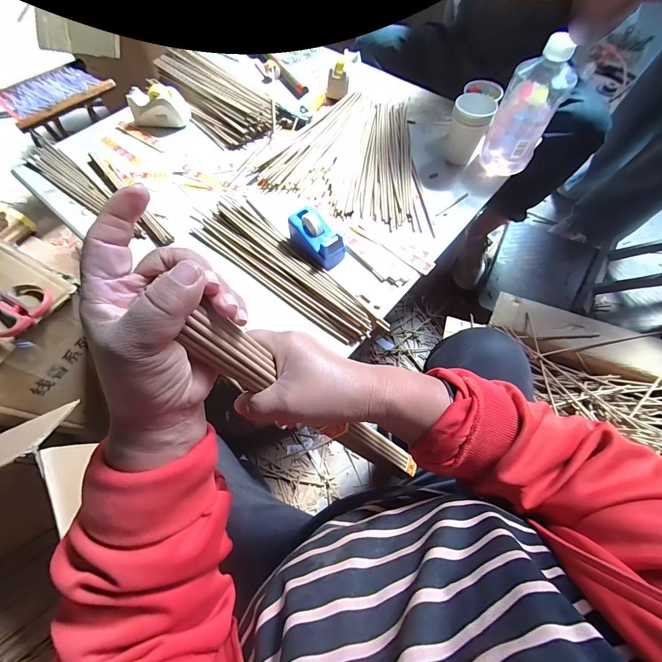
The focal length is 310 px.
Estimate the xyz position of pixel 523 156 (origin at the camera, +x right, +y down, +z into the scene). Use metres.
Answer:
(0.370, -0.334, 0.598)

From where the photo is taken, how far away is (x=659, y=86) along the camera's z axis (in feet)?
2.696

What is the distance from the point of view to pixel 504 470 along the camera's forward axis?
23.1 centimetres

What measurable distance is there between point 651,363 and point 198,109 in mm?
1131

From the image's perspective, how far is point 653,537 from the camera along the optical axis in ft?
0.575

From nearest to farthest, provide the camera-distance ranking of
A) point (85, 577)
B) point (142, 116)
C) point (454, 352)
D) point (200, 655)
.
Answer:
point (85, 577) → point (200, 655) → point (454, 352) → point (142, 116)

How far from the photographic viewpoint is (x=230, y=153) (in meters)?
0.657

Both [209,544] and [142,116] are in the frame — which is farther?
[142,116]

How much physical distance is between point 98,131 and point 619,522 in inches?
40.02

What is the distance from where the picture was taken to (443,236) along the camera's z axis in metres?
0.551

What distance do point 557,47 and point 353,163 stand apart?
35.1 centimetres

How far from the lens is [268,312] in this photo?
19.38 inches

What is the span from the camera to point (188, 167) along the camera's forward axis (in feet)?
2.095

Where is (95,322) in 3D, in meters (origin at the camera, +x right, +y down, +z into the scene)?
(-0.123, -0.004, 0.163)

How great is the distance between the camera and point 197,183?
617 mm

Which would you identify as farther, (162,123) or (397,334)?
(397,334)

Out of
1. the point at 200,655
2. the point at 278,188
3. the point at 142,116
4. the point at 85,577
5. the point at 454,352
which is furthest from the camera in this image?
the point at 142,116

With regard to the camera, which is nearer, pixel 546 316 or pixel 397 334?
pixel 546 316

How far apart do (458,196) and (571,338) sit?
41.1cm

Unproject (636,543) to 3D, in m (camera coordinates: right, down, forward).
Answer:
(0.173, 0.121, 0.178)

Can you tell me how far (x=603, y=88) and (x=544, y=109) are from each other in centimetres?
159.6

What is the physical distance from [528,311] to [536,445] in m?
0.569

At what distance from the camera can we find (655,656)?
0.394ft
